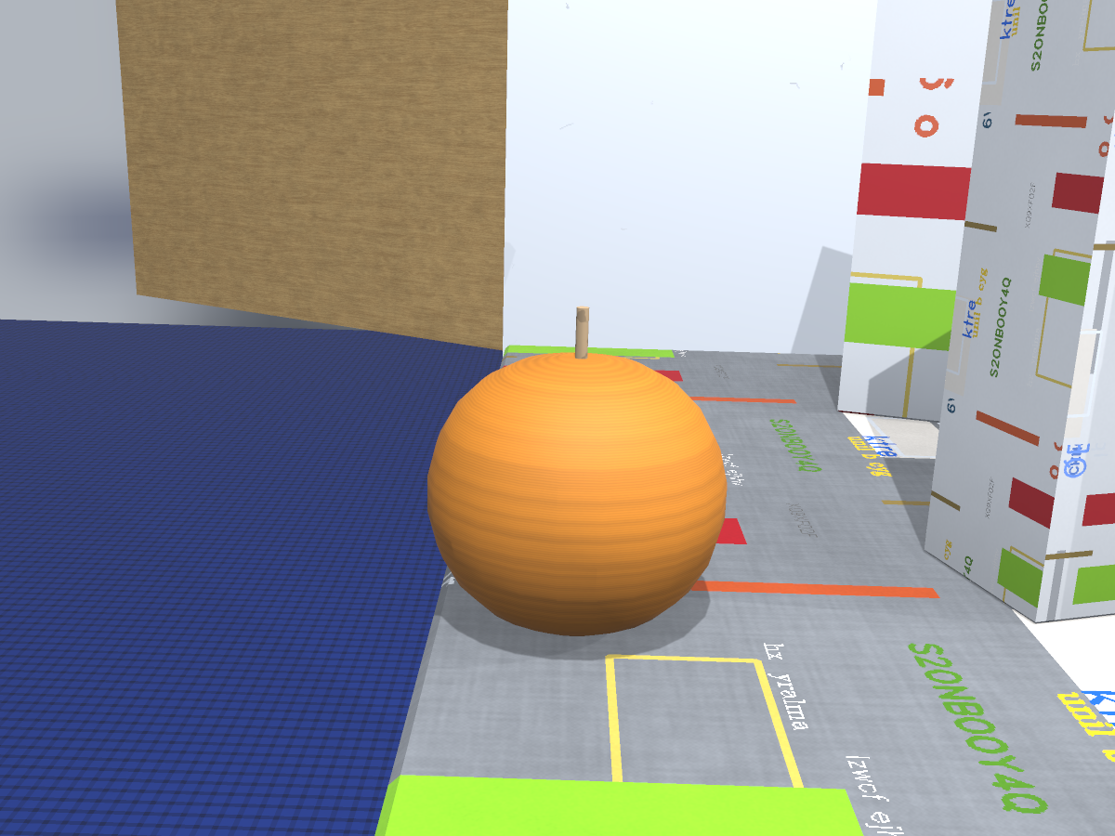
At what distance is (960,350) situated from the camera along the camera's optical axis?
26.4 centimetres

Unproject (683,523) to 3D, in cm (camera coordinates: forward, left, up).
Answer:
(21.1, -2.3, -2.0)

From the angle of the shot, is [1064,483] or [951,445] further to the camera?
[951,445]

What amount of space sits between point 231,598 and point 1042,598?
2.122 metres

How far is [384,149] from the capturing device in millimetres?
4498

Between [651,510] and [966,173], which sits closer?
[651,510]

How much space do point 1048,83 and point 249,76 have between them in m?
4.920

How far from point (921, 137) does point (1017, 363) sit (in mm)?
157

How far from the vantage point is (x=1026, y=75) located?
238 millimetres

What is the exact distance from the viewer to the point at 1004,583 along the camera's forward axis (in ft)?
0.829

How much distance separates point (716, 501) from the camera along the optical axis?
0.220 metres

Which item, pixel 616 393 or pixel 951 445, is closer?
pixel 616 393

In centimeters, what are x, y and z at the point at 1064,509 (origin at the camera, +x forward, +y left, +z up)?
(23.7, -10.6, -1.9)

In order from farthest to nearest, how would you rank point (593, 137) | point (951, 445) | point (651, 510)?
1. point (593, 137)
2. point (951, 445)
3. point (651, 510)

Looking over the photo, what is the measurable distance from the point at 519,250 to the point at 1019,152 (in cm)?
43.2

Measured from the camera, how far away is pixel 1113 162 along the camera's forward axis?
8.58 inches

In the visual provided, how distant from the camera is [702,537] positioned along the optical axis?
217 millimetres

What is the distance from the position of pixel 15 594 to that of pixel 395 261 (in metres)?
2.612

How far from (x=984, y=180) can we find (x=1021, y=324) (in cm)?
3.4

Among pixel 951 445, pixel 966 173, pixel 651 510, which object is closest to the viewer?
pixel 651 510

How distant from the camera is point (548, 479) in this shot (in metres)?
0.204

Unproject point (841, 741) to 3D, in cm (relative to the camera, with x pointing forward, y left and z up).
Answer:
(19.7, -4.9, -5.6)

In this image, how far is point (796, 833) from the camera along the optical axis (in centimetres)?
17.2
